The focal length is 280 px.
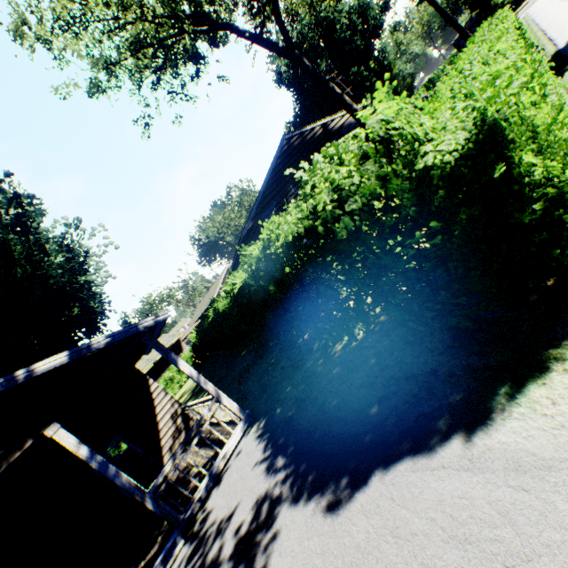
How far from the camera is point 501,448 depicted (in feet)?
8.18

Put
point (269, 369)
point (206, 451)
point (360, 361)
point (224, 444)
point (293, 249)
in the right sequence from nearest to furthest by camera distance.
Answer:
point (293, 249)
point (360, 361)
point (224, 444)
point (206, 451)
point (269, 369)

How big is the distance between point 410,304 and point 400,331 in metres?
1.78

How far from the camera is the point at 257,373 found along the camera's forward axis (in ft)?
34.9

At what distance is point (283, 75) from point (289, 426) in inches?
2966

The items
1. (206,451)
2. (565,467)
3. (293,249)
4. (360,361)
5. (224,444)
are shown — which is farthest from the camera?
(206,451)

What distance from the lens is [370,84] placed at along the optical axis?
60.9 meters

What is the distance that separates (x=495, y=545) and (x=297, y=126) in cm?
7622

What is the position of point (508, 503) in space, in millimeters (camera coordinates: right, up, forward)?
(1731, -1696, 2193)

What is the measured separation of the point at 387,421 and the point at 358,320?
1622mm

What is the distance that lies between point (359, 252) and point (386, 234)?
0.43 meters

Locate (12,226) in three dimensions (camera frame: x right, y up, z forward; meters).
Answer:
(-11.72, 2.47, 12.27)

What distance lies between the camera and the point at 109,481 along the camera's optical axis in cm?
951

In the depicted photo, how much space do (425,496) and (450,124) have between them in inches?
151

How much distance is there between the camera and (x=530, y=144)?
3.01 meters

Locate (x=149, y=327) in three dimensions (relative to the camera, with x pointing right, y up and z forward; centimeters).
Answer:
(-327, -105, 690)

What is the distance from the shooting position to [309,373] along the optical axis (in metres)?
6.91

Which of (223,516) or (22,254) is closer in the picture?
(223,516)

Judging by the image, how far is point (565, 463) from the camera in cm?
210

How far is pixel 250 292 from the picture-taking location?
812 centimetres

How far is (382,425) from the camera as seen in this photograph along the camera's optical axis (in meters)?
3.81

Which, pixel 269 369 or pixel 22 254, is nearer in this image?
pixel 269 369

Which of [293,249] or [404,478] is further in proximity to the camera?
[293,249]
